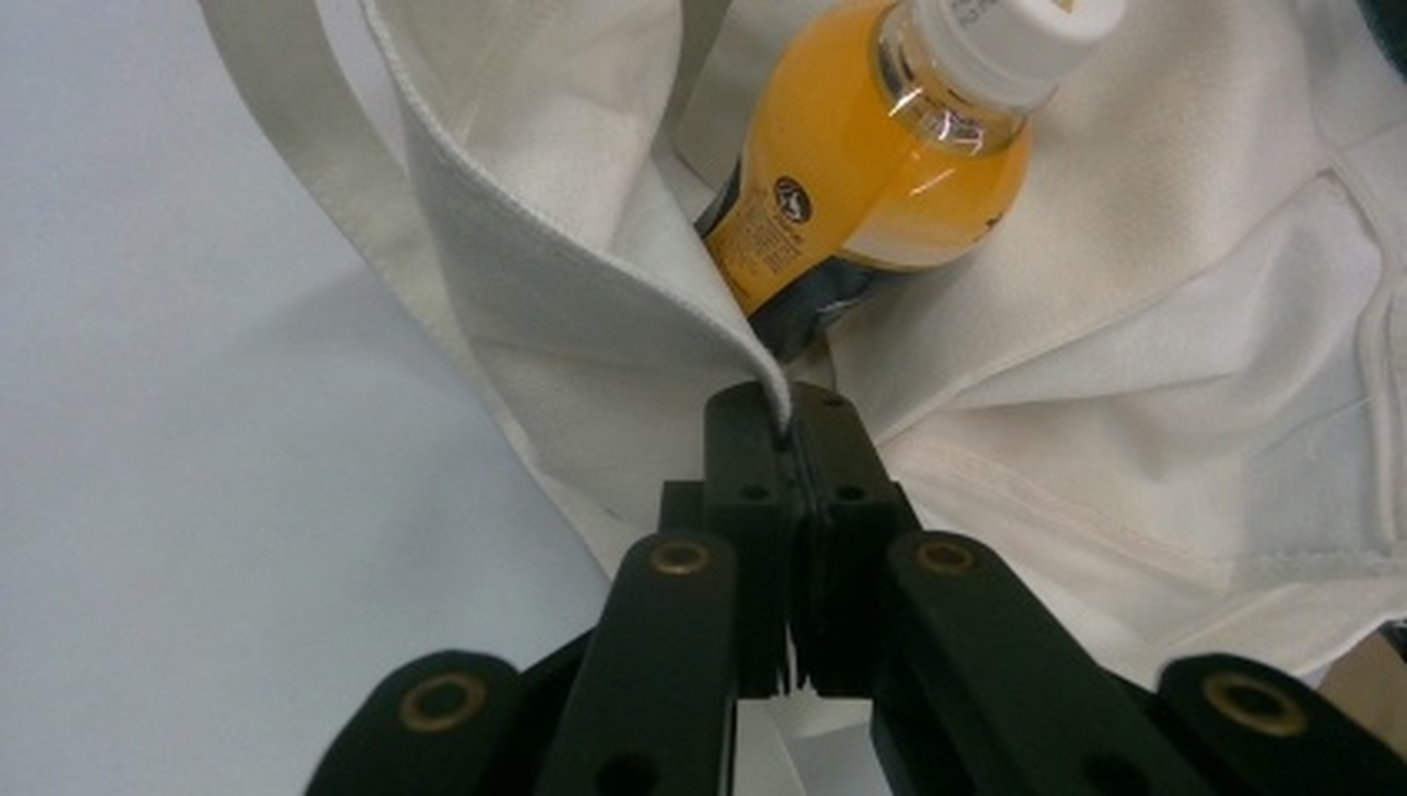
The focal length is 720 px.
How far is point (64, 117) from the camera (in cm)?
21.6
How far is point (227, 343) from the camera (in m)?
0.21
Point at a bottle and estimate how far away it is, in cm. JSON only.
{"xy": [871, 187], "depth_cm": 14.2}
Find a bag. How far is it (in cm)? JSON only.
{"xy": [1159, 529], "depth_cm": 23.5}
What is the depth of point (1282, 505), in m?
0.22
